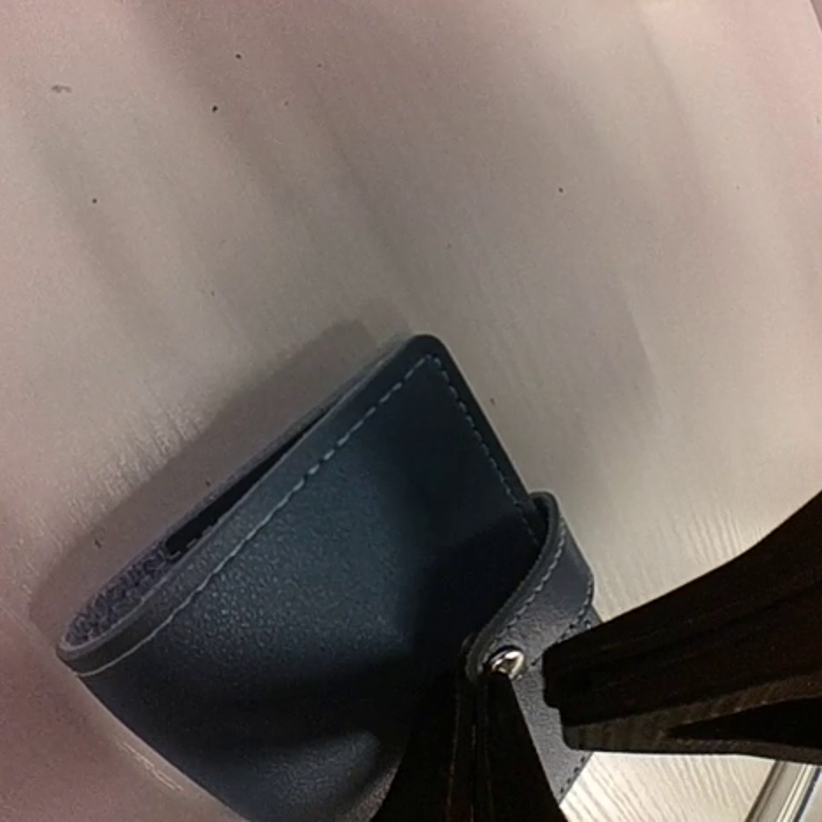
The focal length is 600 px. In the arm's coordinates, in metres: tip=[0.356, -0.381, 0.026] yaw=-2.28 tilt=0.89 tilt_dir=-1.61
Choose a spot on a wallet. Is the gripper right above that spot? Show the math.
Wallet: at (377, 554)
Going straight down, the gripper lands at: (467, 700)
Error right in the image ≈ -0.016 m
Error up in the image ≈ 0.027 m
Image right, in the arm's axes = (cos(yaw), sin(yaw)) = (cos(-2.28), sin(-2.28)) = (-0.651, -0.759)
Image up, in the arm's axes = (-sin(yaw), cos(yaw)) = (0.759, -0.651)
Move = error right × image right + error up × image up = -0.016 × (-0.651, -0.759) + 0.027 × (0.759, -0.651) = (0.031, -0.005) m
Goal = tip + move = (0.356, -0.381) + (0.031, -0.005) = (0.387, -0.386) m
Distance to move = √(0.031² + (-0.005)²) = 0.031 m
Lined up (within 0.02 m)? 0.031 ≥ 0.02, so no
